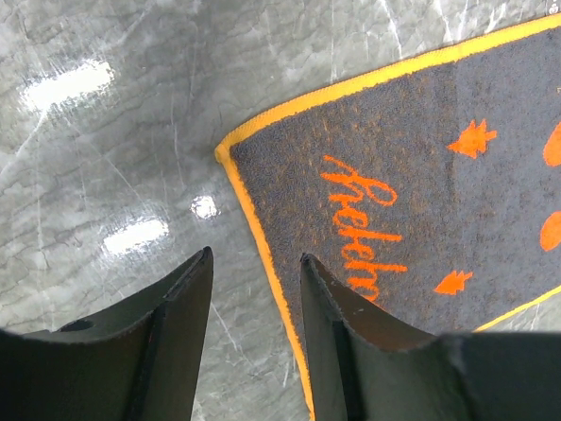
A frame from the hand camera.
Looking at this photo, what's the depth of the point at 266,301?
It's roughly 9.9 in from the lens.

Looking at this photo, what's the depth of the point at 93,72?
It's roughly 6.8 in from the lens.

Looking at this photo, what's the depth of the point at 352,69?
It's roughly 8.5 in from the lens.

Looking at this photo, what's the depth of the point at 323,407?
It's roughly 3.4 in from the lens.

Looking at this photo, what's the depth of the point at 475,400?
It's roughly 1.2 in from the lens.

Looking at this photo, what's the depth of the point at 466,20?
It's roughly 9.0 in from the lens.

